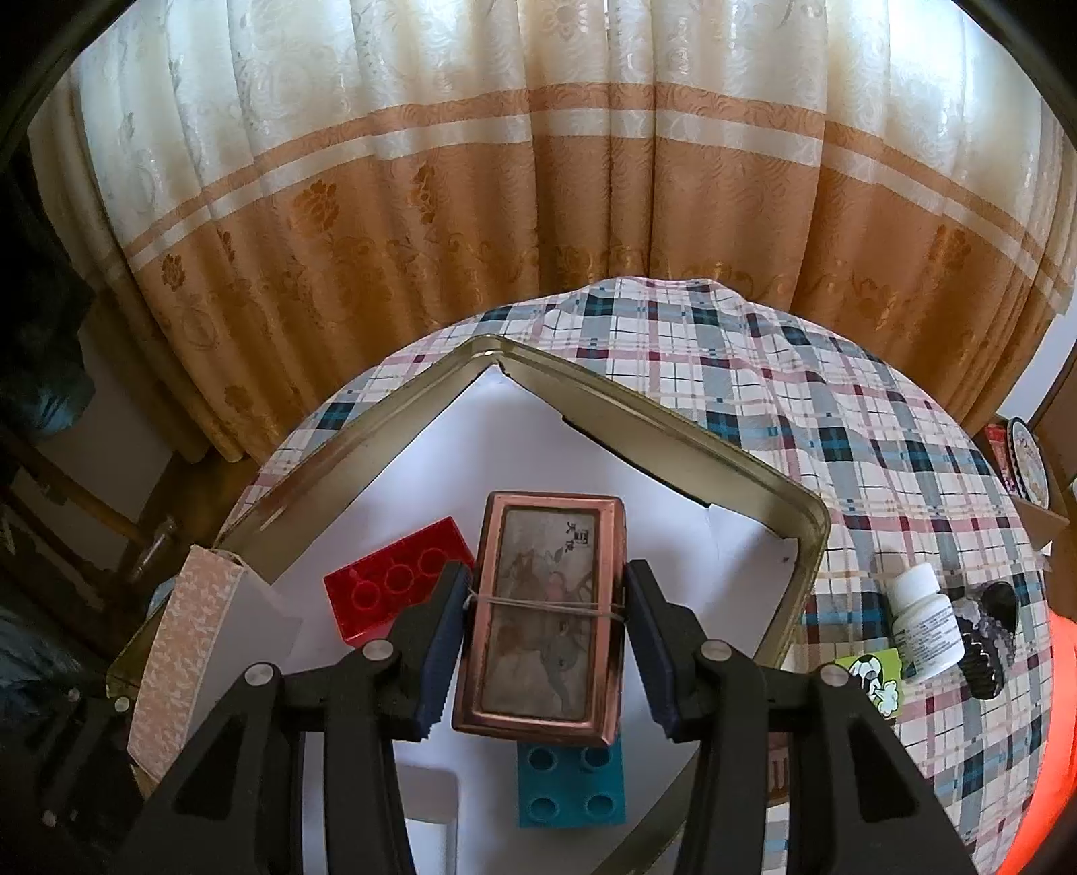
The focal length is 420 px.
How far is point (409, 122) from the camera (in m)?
0.327
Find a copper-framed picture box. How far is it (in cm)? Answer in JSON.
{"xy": [544, 651], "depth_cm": 9.9}
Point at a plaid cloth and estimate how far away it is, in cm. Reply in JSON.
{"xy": [802, 377], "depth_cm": 24.1}
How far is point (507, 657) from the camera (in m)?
0.099
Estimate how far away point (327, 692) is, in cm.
6.4
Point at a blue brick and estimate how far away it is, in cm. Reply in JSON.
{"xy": [566, 788], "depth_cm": 9.0}
